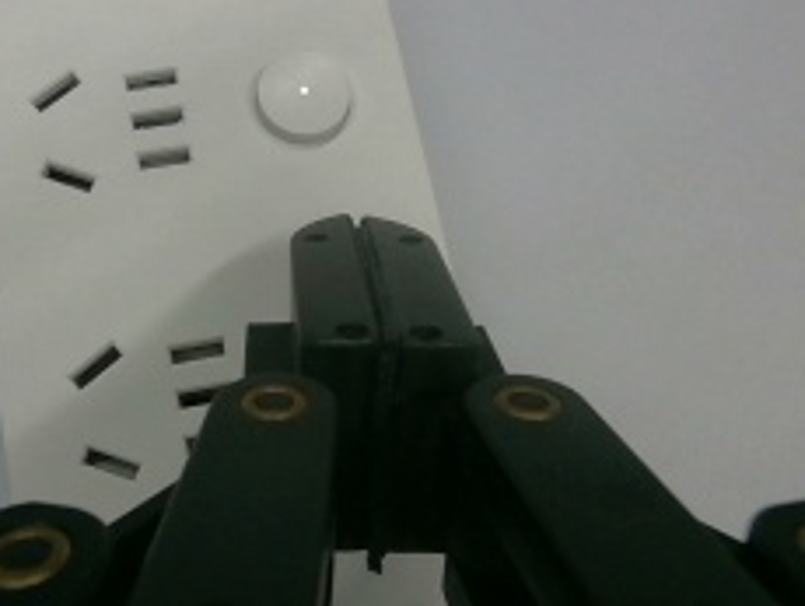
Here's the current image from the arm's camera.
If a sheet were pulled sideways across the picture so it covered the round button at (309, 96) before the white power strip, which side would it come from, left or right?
Right.

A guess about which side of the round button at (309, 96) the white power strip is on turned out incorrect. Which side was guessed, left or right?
Right.

